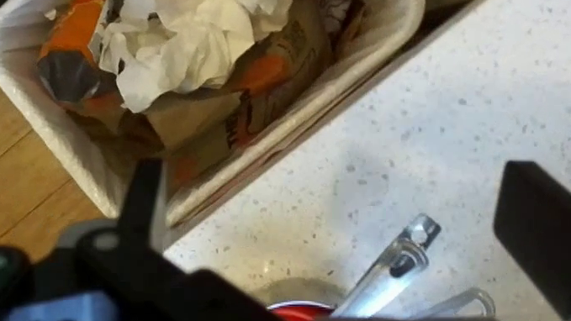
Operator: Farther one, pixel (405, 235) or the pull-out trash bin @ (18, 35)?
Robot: The pull-out trash bin @ (18, 35).
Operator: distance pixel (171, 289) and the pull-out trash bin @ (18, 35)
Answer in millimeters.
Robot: Roughly 584mm.
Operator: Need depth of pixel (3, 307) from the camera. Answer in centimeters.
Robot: Roughly 9.6cm.
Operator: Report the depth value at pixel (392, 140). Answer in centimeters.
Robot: Roughly 37.6cm.
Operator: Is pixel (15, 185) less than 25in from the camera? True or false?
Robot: False.
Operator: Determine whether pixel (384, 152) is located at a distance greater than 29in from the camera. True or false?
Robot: False.
